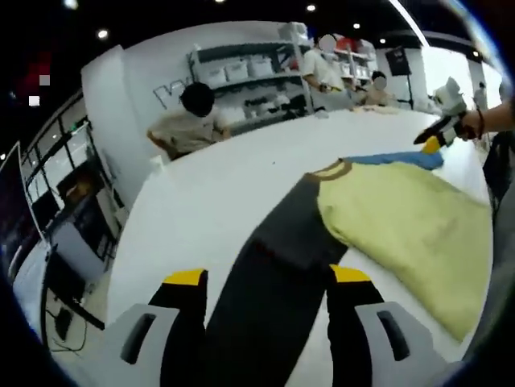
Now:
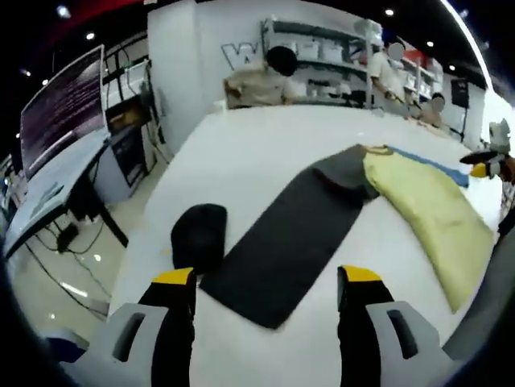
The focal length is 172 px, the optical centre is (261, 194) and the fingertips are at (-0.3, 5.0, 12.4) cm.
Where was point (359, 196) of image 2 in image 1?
[320, 266]
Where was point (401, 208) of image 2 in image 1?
[378, 257]
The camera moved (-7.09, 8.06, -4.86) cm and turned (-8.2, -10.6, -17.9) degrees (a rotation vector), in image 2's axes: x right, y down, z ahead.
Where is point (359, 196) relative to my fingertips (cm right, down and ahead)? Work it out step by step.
Match in image 1: (320, 266)
Lens distortion: too large to triangulate
Depth ≈ 23.3 cm
Right of the camera ≈ 15.0 cm
Down from the camera ≈ 0.2 cm
From the fingertips = (right, down, depth) - fingertips = (15.0, 0.2, 23.3) - (-0.3, 5.0, 12.4) = (15.3, -4.8, 10.9) cm
Between the fingers? no
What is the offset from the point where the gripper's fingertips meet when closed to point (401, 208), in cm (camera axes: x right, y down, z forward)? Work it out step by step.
Match in image 1: (378, 257)
Lens distortion: too large to triangulate
Depth ≈ 20.4 cm
Right of the camera ≈ 22.0 cm
Down from the camera ≈ 2.1 cm
From the fingertips = (right, down, depth) - fingertips = (22.0, 2.1, 20.4) - (-0.3, 5.0, 12.4) = (22.3, -2.9, 8.0) cm
Between the fingers? no
